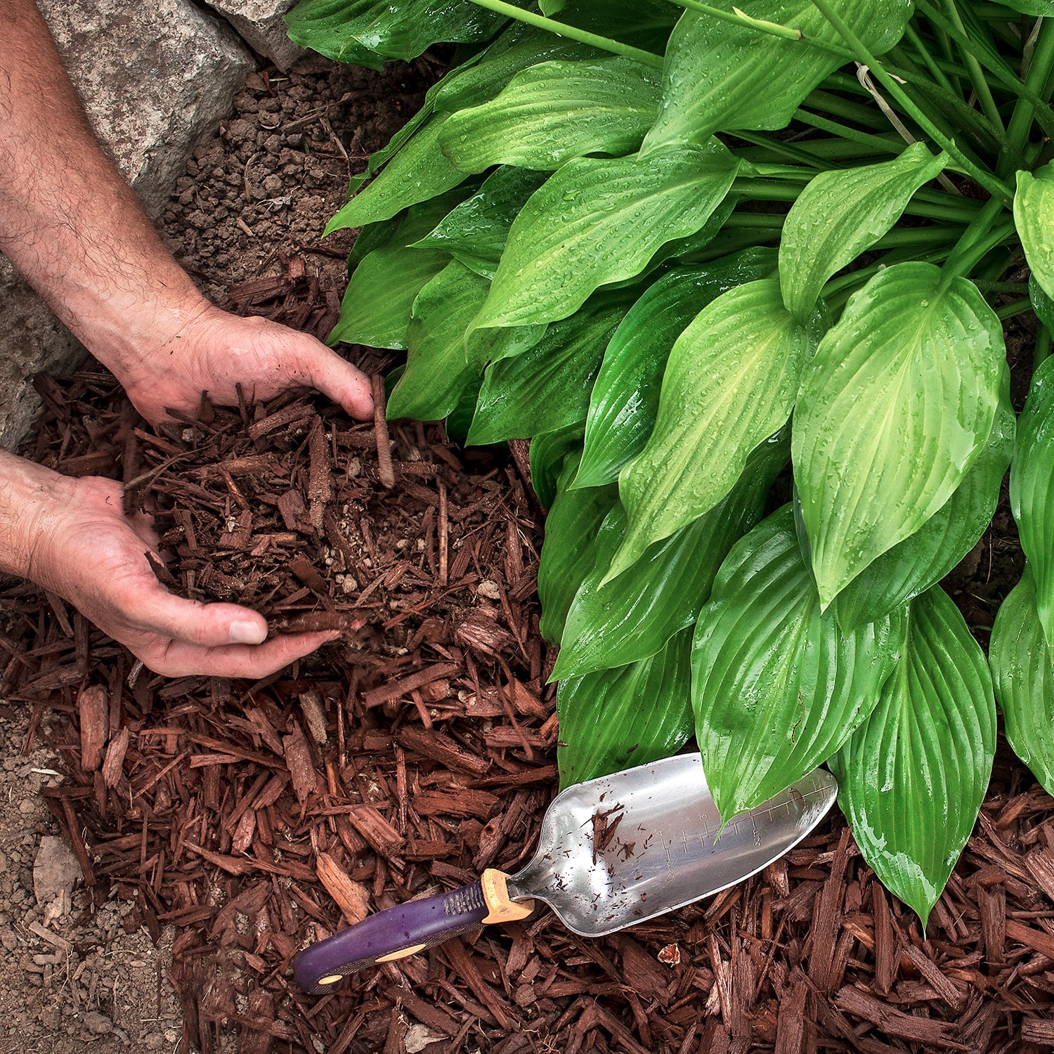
camera distance difference the gray stone @ column 54, row 870 vs the light green leaf @ column 894, row 414 - 193 millimetres
the garden trowel camera depth - 676 millimetres
camera-to-purple trowel handle distance - 645 millimetres
sensor-to-spot at column 603, row 686 distance - 691 millimetres
the spot at column 343, row 847 z distance from camera - 718 millimetres
Euclidean the gray stone @ column 54, row 870–the garden trowel @ column 594, row 863 - 336 millimetres
